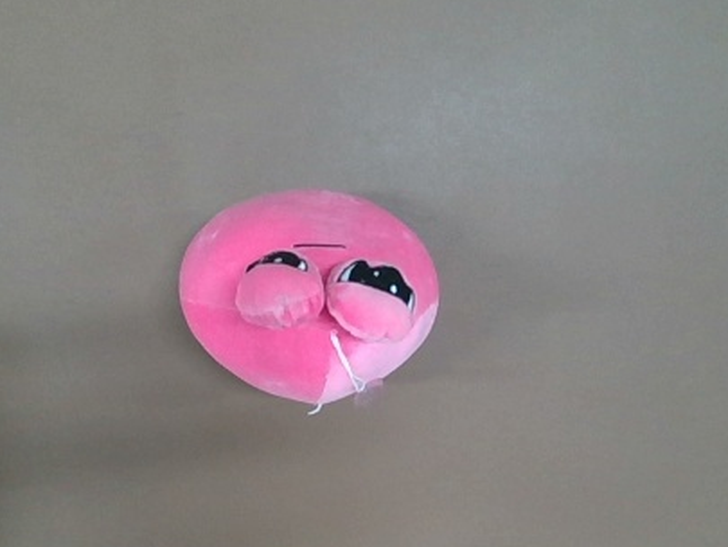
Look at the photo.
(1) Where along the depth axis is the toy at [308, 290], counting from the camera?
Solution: approximately 39.2 cm
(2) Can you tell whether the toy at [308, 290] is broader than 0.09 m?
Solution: yes
